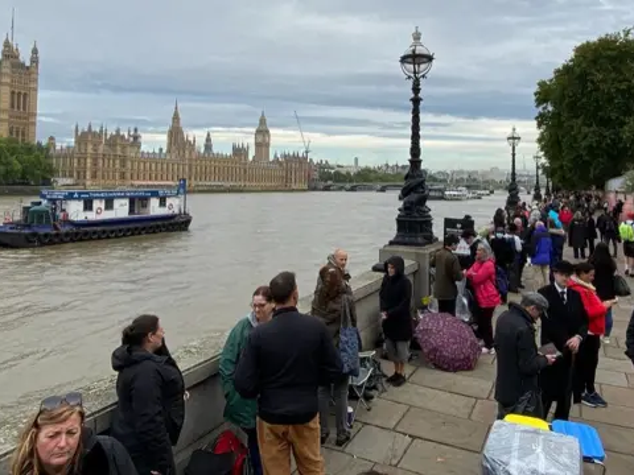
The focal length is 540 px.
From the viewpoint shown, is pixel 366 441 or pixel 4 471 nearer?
pixel 4 471

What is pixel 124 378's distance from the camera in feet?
9.43

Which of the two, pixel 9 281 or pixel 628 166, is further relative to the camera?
pixel 628 166

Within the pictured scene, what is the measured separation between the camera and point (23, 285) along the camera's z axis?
2079 cm

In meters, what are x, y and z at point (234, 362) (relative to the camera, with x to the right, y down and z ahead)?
(-0.52, 0.80, 3.49)

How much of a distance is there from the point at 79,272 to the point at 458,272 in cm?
2080

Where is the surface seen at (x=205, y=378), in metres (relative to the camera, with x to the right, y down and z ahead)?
(-0.78, 0.99, 3.84)

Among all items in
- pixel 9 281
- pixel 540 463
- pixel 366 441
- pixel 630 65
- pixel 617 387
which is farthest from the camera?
pixel 630 65

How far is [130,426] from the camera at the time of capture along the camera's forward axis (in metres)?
2.86

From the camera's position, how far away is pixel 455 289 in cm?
661

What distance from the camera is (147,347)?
9.81 ft

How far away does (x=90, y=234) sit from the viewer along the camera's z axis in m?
34.7

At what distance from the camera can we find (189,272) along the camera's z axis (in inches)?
921

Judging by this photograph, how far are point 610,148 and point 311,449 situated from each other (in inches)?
1298

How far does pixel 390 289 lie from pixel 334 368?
232 cm

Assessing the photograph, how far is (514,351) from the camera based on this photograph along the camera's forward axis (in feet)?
11.9

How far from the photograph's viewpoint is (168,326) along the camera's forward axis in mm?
14133

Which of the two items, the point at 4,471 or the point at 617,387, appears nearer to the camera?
the point at 4,471

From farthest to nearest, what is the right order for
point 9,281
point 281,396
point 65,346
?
point 9,281
point 65,346
point 281,396

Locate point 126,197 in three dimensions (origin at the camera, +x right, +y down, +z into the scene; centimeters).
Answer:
(-1336, -283, 3891)

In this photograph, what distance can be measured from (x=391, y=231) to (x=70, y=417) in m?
40.0

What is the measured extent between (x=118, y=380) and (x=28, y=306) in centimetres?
1622

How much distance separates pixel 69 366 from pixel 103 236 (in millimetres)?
26104
